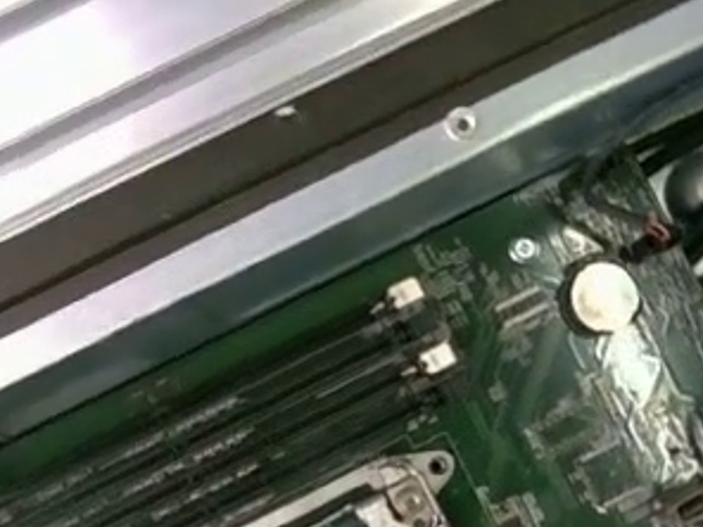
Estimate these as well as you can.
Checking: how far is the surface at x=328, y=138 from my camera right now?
approximately 0.134 m

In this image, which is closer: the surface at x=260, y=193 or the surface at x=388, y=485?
the surface at x=260, y=193

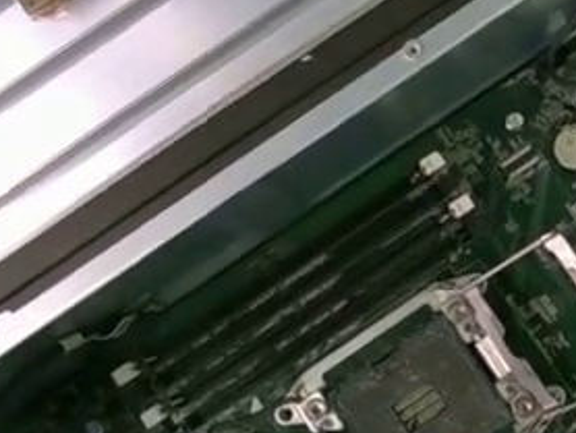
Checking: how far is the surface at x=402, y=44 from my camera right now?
approximately 0.192 m

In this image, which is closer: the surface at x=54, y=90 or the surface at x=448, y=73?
the surface at x=448, y=73

